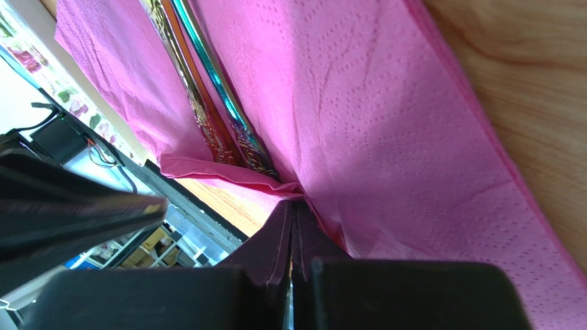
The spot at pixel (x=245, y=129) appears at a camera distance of 12.2 cm.
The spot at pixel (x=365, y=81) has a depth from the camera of 6.9 cm.
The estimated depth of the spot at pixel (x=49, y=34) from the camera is 19.9 cm.
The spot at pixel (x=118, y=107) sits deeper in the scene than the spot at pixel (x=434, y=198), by 12.4 cm.
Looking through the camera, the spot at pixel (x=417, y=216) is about 9.0 cm away.
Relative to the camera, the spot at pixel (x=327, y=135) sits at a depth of 8.8 cm.
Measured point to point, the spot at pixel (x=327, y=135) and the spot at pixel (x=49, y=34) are 20.9 cm apart.
